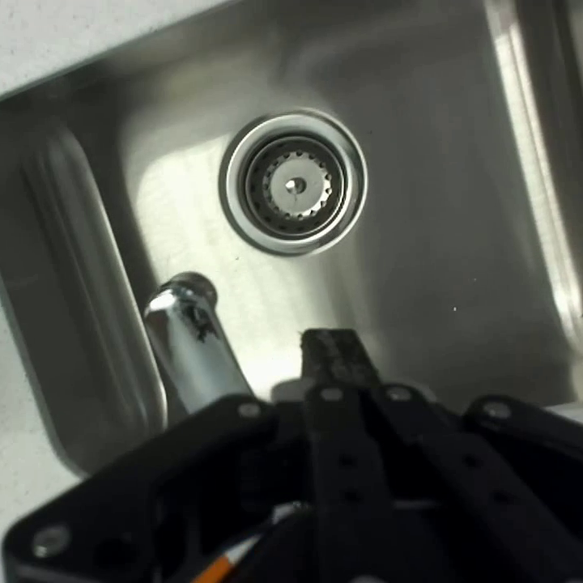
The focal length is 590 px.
- the drain at (x=296, y=168) width across (inches): 5
- the drain at (x=296, y=168) camera depth (inches): 20
